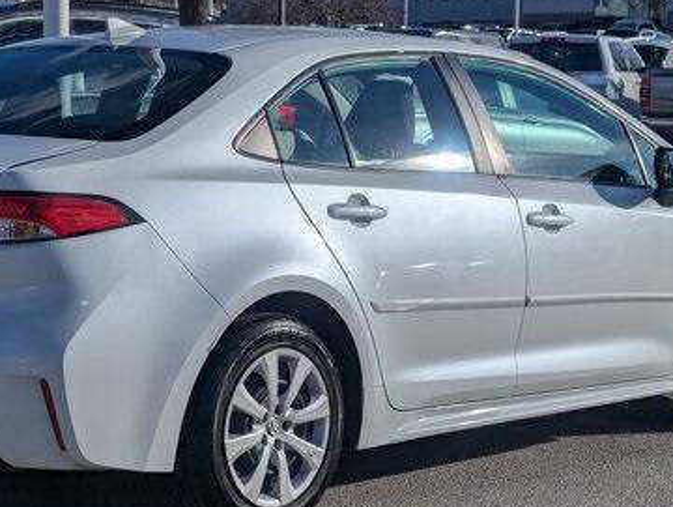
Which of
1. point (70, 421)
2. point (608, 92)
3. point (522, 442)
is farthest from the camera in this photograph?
point (608, 92)

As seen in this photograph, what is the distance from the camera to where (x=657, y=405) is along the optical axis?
807 centimetres

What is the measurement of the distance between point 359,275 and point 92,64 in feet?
4.15

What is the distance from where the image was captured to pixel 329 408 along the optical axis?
5613 mm

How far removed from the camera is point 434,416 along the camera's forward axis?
6044mm

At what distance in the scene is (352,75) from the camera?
6070mm

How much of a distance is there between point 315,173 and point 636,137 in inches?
77.3

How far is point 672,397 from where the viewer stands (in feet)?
26.8

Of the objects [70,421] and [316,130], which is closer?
[70,421]

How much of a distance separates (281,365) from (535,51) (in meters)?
17.4

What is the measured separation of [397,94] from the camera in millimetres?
6169

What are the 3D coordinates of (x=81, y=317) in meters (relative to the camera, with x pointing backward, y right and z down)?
(-4.84, -0.75, 0.19)

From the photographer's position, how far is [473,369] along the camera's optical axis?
614 centimetres

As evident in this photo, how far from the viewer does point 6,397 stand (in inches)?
190

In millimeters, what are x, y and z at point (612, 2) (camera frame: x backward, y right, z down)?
(-71251, 11778, -10717)

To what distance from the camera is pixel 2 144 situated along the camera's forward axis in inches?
207

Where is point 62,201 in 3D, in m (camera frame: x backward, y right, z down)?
(-4.91, -0.82, -0.16)

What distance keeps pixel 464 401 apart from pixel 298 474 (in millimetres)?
833

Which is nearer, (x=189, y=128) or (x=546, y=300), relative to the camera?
(x=189, y=128)

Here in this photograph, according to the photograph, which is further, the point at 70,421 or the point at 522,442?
the point at 522,442

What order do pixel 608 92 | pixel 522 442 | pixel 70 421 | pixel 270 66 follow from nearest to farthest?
pixel 70 421 < pixel 270 66 < pixel 522 442 < pixel 608 92

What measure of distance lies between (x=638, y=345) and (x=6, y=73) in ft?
9.15

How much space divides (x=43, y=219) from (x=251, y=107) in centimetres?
100
